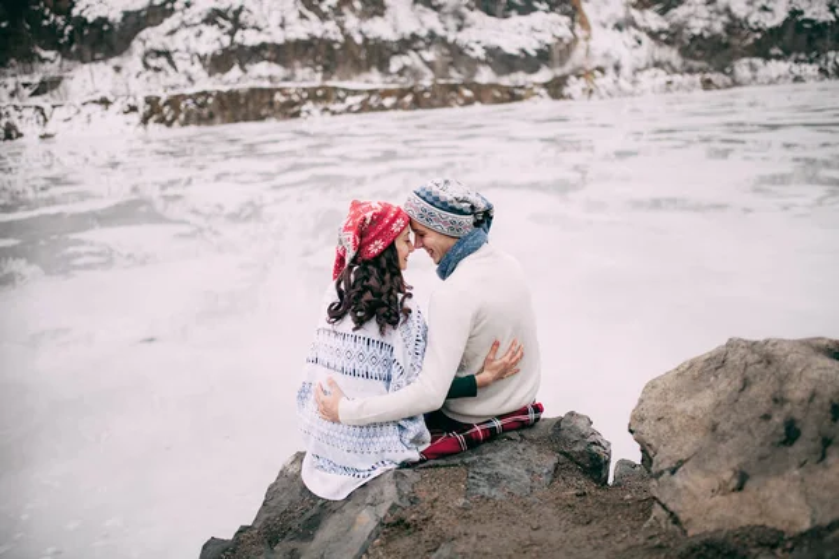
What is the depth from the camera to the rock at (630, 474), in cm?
264.5
